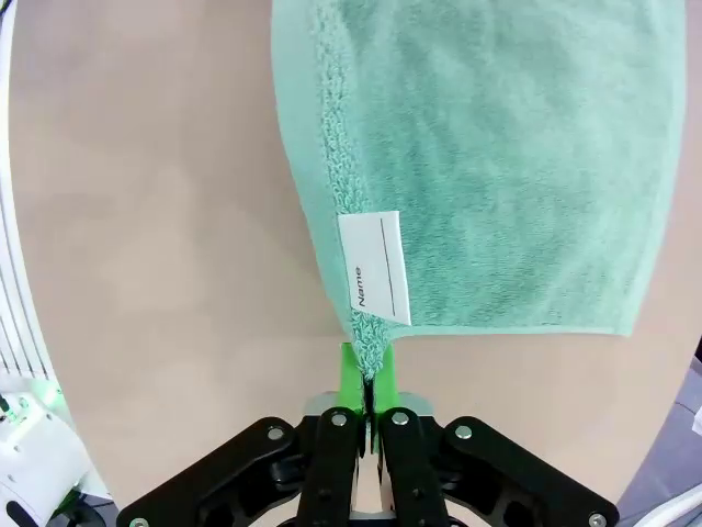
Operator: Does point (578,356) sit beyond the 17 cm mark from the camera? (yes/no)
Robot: Yes.
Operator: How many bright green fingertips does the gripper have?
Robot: The gripper has two bright green fingertips.
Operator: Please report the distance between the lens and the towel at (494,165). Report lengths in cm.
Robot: 21.9
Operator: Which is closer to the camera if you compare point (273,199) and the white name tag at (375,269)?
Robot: white name tag at (375,269)
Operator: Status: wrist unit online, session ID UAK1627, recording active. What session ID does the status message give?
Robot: UAK1627
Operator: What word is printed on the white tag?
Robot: The word printed on the tag is "Name".
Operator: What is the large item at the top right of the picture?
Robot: It is a mint green towel.
